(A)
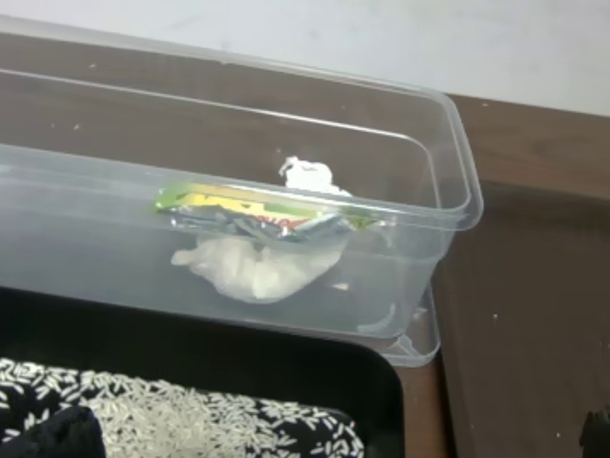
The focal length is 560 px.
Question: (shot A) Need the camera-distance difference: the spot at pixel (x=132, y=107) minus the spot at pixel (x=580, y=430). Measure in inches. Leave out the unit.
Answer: 3.7

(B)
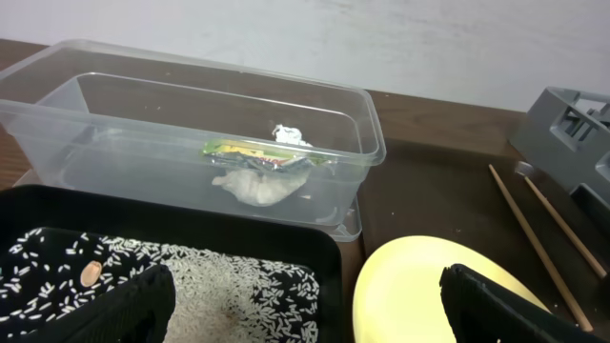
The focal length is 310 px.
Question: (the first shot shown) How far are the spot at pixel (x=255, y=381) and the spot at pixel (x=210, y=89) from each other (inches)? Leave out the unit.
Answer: 7.4

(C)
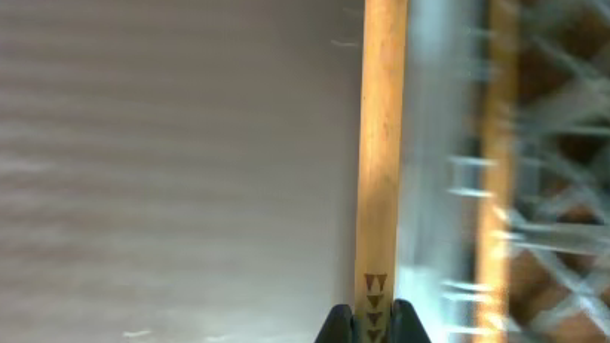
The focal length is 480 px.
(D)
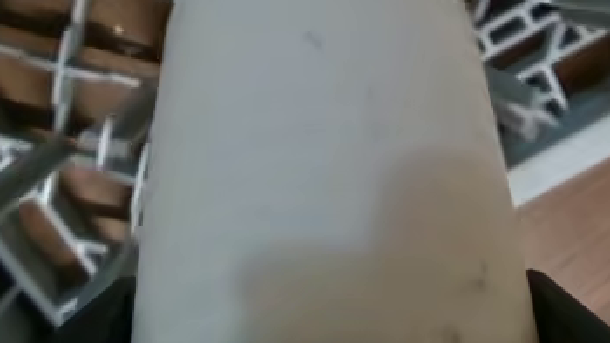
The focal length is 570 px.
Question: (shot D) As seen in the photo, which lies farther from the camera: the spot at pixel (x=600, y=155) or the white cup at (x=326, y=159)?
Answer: spot at pixel (x=600, y=155)

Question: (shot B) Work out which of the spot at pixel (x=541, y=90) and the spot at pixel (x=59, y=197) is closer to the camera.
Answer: spot at pixel (x=59, y=197)

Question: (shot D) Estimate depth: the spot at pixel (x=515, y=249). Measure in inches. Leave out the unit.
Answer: 3.4

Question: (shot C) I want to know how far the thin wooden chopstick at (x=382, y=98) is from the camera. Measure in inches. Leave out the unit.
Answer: 3.4

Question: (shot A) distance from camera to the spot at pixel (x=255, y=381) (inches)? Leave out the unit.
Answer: 10.6

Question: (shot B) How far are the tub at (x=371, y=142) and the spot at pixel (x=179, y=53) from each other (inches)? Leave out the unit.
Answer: 17.3

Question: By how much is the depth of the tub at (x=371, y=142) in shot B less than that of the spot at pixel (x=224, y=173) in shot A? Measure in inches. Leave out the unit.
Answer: 4.6

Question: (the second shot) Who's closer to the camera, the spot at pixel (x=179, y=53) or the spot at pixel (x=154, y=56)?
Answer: spot at pixel (x=154, y=56)

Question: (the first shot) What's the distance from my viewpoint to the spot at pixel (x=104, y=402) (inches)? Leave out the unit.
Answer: 10.2

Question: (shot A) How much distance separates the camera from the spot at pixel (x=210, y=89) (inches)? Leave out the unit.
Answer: 14.0

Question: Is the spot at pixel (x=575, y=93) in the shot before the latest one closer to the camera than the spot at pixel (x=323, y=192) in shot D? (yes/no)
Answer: no

